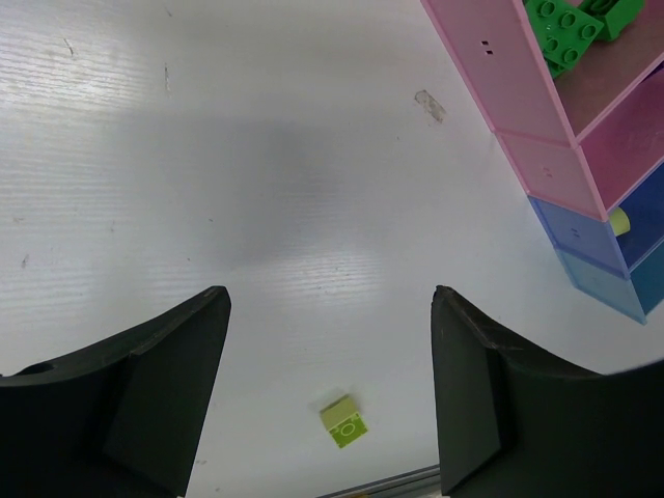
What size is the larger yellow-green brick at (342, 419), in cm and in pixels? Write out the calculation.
Actual span ~ 3.9 cm
Edges: (332, 403), (355, 439)
Span in the image = sqrt((355 - 332)**2 + (439 - 403)**2) = 43 px
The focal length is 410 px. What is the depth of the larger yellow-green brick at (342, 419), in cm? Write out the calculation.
Distance from the camera = focal length * actual span / span in the image = 410 * 3.9 / 43 = 37.2 cm
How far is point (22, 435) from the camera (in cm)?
6.1
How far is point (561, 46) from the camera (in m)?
0.26
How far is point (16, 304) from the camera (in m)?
0.24
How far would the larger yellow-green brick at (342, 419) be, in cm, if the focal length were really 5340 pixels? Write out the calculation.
Distance from the camera = focal length * actual span / span in the image = 5340 * 3.9 / 43 = 484.3 cm
